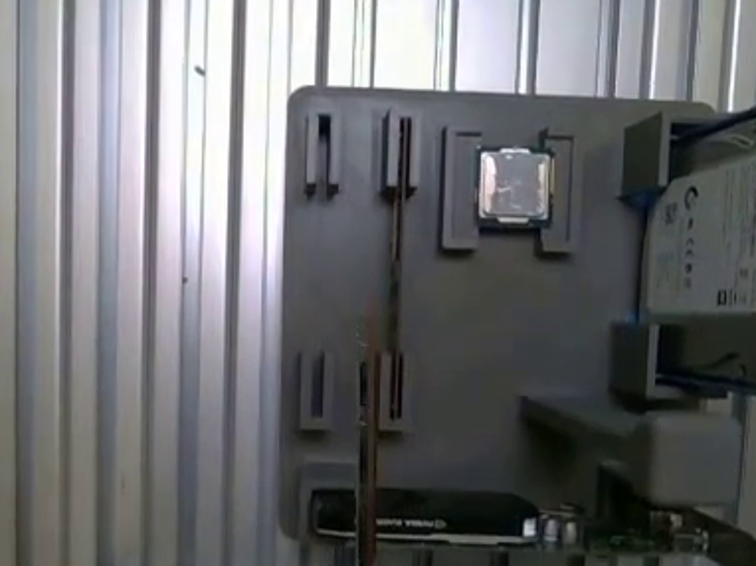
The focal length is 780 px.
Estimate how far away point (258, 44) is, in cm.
36.8
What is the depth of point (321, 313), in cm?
37.1
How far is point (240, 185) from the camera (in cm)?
37.3
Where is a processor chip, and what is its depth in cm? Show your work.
Location: (515, 177)
Opposite edges: (514, 149), (514, 226)
Size in pixels = 226 - 149 = 77 px
Physical size ≈ 3.5 cm
Depth = focal length * physical size / size in pixels = 780 * 3.5 / 77 = 35.5 cm
